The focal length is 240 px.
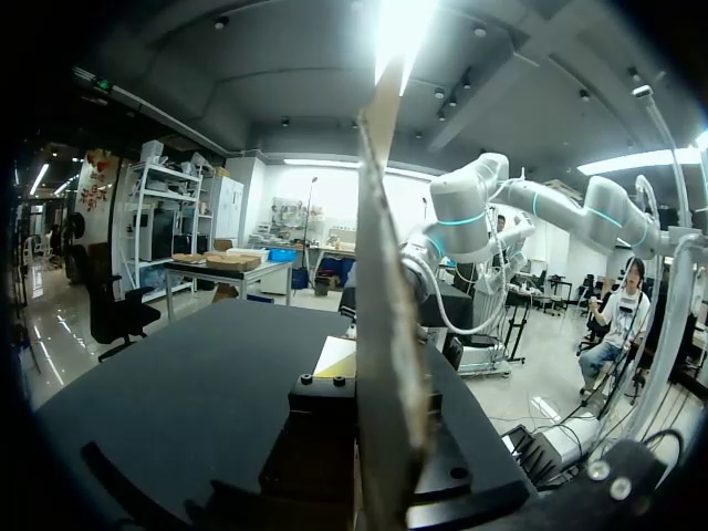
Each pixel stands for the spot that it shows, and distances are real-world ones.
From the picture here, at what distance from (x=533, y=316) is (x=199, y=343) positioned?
190.87 inches

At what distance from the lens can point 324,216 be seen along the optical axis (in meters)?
4.733

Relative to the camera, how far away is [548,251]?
422.5 centimetres

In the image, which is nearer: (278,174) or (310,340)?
(310,340)

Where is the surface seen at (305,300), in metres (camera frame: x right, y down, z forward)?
(-0.892, 0.413, 3.466)

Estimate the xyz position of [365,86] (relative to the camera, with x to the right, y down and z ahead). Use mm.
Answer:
(19, -2731, 2598)

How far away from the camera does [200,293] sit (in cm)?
289.3

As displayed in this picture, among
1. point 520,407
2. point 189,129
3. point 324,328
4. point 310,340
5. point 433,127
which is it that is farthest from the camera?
point 433,127

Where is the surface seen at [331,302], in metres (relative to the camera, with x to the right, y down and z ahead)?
(-0.501, 0.445, 3.501)

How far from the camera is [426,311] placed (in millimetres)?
1223

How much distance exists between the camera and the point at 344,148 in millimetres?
4100

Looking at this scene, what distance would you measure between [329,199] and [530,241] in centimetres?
475.5

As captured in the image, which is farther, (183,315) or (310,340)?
(183,315)

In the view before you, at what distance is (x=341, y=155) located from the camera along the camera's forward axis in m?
4.118

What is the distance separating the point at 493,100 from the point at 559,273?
425.7 cm

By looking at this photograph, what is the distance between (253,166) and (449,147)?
4021 millimetres

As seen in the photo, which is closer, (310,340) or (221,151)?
(310,340)

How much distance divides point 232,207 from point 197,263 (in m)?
2.901

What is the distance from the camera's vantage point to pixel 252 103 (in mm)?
2909

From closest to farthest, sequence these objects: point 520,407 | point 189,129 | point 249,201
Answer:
point 520,407, point 189,129, point 249,201

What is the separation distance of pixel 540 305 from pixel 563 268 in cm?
107.2

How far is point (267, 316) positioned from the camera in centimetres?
63.3

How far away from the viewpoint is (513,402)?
1.267 m
